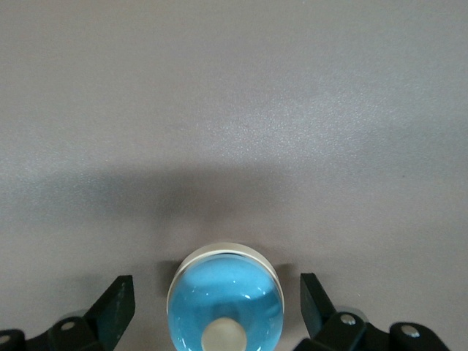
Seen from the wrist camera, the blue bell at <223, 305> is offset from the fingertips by 0.005 m to the right.
